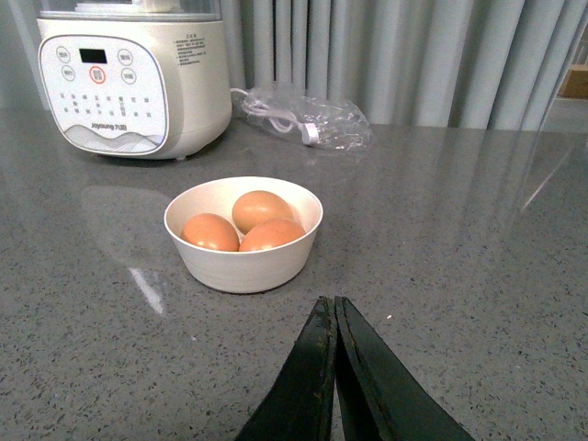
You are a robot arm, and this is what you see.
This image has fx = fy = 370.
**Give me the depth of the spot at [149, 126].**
roughly 42cm

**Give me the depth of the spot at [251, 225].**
roughly 29cm

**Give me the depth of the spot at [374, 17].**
roughly 61cm

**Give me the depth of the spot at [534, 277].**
roughly 29cm

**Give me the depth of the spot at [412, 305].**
roughly 26cm

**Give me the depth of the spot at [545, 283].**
roughly 28cm

